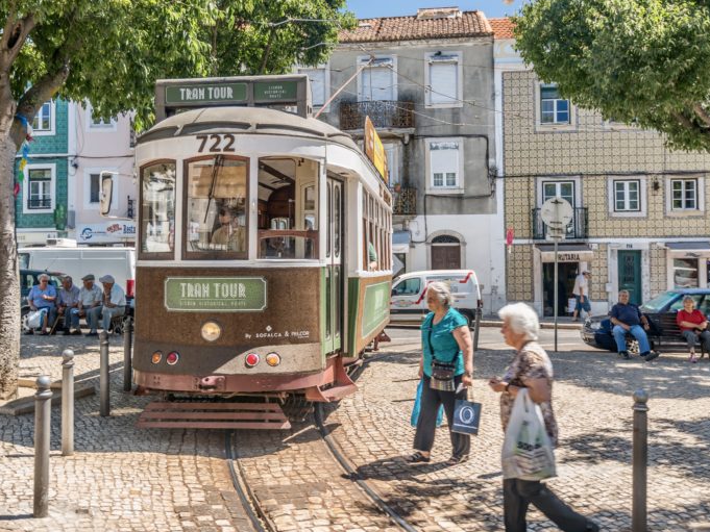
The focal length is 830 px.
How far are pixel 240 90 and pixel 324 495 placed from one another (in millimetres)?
4921

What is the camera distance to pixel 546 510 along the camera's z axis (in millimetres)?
5154

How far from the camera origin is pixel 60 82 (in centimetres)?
1030

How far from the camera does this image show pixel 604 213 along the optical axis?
3104 cm

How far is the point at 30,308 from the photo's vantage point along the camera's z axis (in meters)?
18.7

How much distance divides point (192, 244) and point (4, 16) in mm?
4784

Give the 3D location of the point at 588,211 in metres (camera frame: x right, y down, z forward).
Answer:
(8.61, -2.01, 31.01)

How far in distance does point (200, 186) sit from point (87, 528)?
356 cm

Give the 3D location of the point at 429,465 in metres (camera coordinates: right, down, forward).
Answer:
(0.66, 1.80, 7.58)

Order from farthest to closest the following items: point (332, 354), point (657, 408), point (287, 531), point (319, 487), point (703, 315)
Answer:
point (703, 315) > point (657, 408) > point (332, 354) > point (319, 487) > point (287, 531)

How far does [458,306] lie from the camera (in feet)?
68.3

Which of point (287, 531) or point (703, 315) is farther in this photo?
point (703, 315)

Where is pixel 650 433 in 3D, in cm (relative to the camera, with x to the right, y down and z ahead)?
(314, 179, 905)

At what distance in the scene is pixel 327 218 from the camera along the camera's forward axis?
8.51 m

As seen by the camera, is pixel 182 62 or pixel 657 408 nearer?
pixel 657 408

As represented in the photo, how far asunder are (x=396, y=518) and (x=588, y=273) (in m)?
26.2

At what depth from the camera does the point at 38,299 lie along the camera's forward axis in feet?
60.5

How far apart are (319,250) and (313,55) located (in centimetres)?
1254

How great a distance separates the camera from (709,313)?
1733 centimetres

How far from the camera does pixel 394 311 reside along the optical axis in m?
21.7

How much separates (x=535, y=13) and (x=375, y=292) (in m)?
9.18

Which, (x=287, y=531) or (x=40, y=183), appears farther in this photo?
(x=40, y=183)

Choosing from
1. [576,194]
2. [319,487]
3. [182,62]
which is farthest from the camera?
[576,194]
